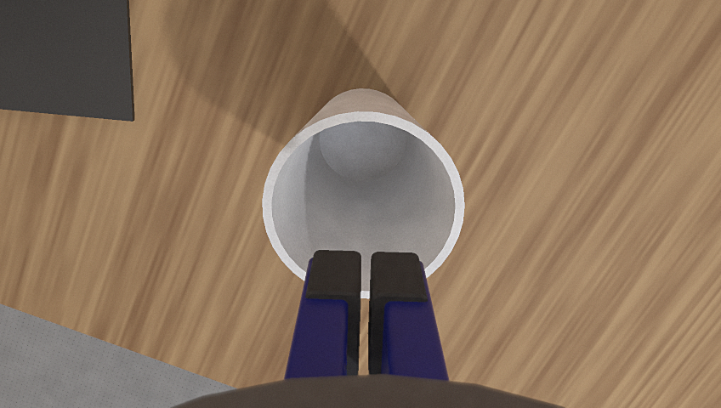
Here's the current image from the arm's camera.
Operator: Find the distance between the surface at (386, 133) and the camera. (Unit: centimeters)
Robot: 26.5 centimeters.
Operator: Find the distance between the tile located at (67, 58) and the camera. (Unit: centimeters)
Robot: 25.4 centimeters.
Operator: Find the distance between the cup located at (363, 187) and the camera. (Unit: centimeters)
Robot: 26.8 centimeters.
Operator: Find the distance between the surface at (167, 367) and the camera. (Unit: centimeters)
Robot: 131.7 centimeters.
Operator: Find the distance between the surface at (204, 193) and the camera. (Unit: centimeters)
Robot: 28.1 centimeters.
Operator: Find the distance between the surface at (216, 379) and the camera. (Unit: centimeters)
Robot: 32.2 centimeters.
